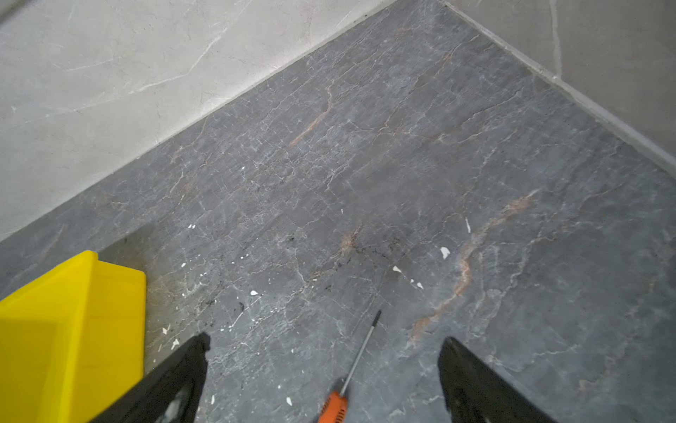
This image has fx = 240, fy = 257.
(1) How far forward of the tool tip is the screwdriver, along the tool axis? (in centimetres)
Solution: 4.1 centimetres
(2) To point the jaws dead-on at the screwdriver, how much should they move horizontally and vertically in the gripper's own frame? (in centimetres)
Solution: right: 1.0 centimetres, down: 13.1 centimetres
